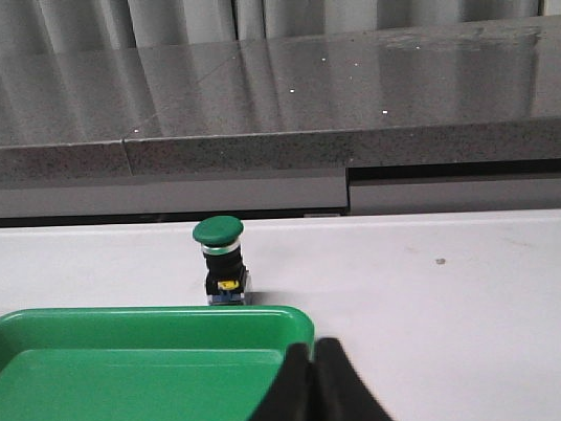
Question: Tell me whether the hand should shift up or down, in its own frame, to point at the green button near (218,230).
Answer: down

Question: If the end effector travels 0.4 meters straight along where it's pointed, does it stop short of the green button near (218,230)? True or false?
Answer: false

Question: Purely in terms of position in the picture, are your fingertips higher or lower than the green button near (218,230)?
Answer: lower

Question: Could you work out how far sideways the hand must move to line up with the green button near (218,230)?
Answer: left: 2.9 inches

